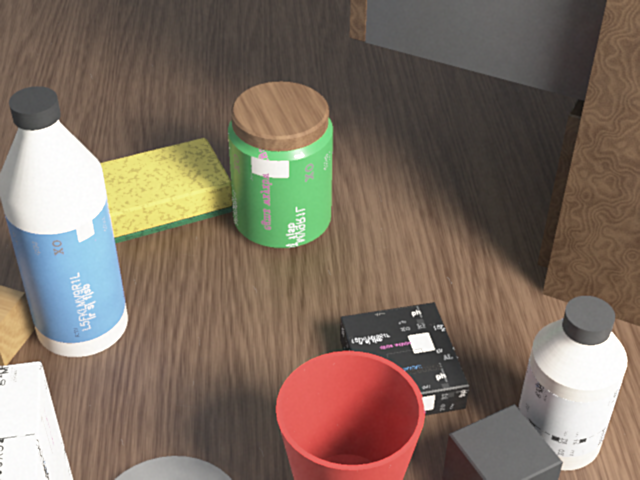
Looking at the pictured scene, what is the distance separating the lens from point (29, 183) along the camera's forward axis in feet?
2.167

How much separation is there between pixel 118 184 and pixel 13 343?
169mm

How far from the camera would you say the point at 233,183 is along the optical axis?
0.829 m

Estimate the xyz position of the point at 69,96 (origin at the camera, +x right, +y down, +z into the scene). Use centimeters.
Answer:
(-24.5, -14.0, 100.7)

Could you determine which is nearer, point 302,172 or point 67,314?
point 67,314

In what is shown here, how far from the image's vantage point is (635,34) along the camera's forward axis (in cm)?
64.2

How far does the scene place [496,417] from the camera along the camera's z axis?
66.1cm

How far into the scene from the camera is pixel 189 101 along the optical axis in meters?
1.002

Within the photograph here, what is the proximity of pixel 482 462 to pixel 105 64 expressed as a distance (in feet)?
2.001

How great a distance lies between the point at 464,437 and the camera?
649 mm

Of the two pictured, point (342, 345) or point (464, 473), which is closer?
point (464, 473)

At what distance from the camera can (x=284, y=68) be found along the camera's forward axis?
41.16 inches

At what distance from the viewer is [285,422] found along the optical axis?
24.61 inches

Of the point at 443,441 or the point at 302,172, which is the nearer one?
the point at 443,441

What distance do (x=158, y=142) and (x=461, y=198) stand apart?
0.284 metres

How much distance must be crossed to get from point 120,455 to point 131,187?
24.7 centimetres

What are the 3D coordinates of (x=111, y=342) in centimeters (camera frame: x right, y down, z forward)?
(-15.6, 7.7, 76.9)

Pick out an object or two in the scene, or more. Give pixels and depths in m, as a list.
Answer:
- cup (349,418): 0.677 m
